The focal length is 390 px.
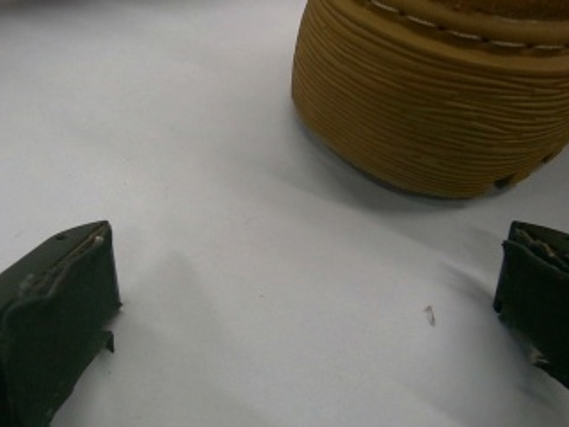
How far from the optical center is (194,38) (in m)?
0.174

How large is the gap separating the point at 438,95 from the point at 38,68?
158 millimetres

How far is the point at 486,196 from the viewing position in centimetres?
11.9

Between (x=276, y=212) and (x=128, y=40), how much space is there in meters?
0.120

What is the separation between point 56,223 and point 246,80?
0.287ft

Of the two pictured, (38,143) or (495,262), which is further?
(38,143)

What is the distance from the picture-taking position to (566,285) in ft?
0.222

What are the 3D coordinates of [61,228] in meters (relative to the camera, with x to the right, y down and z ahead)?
(-0.064, 0.004, 0.108)

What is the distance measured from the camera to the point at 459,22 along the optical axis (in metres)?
0.083

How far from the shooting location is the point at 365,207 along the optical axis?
11.5cm

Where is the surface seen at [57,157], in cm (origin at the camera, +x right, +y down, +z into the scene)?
(-7.5, -1.9, 12.5)

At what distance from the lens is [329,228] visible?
11.0cm

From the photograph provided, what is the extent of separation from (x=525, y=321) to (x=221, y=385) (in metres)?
0.064

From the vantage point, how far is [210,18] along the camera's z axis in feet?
0.610

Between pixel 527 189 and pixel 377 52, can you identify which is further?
pixel 527 189

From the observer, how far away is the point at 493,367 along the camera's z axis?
8.8cm

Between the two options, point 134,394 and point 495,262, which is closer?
point 134,394

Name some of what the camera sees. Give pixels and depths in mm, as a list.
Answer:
- boot (464, 114): 90 mm
